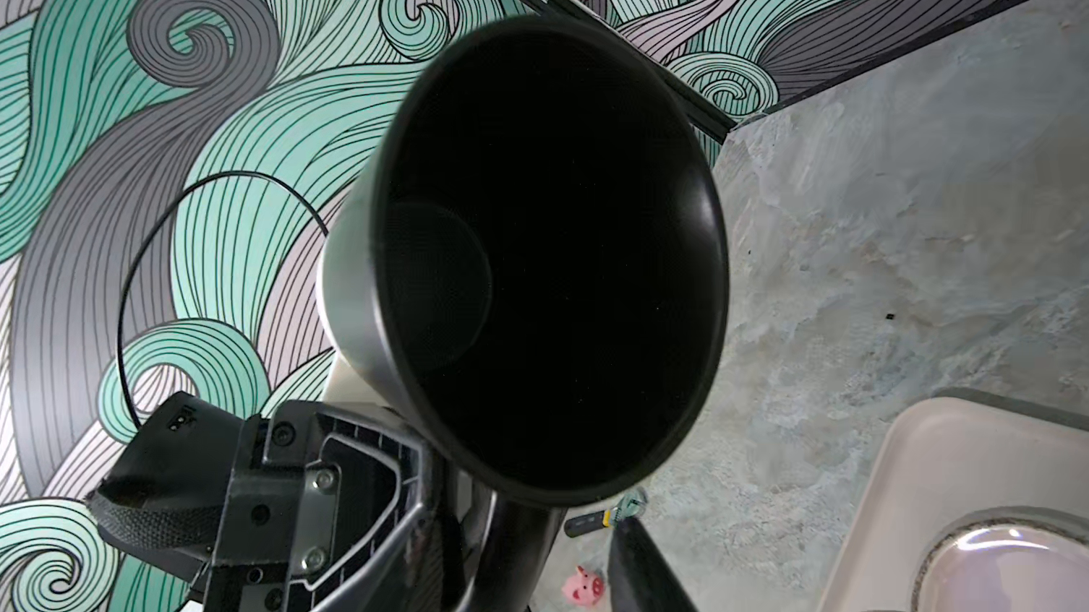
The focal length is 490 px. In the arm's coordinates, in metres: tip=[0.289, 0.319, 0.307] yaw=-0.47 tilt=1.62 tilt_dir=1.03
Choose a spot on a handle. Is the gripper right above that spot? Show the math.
Handle: pixel (500, 575)
Spot straight below the gripper: (518, 543)
Gap right in the picture: about -0.011 m
Gap up in the picture: about 0.001 m
Picture right, in the arm's axes = (cos(yaw), sin(yaw)) = (cos(-0.47), sin(-0.47)) = (0.892, -0.453)
Picture up, in the arm's axes = (-sin(yaw), cos(yaw)) = (0.453, 0.892)
Move = gap right * picture right + gap up * picture up = -0.011 * (0.892, -0.453) + 0.001 * (0.453, 0.892) = (-0.009, 0.006) m
New position = tip + move = (0.289, 0.319) + (-0.009, 0.006) = (0.280, 0.325) m
Length of the move = sqrt((-0.009)^2 + 0.006^2) = 0.011 m
Lined up (within 0.02 m)? 0.011 < 0.02, so yes
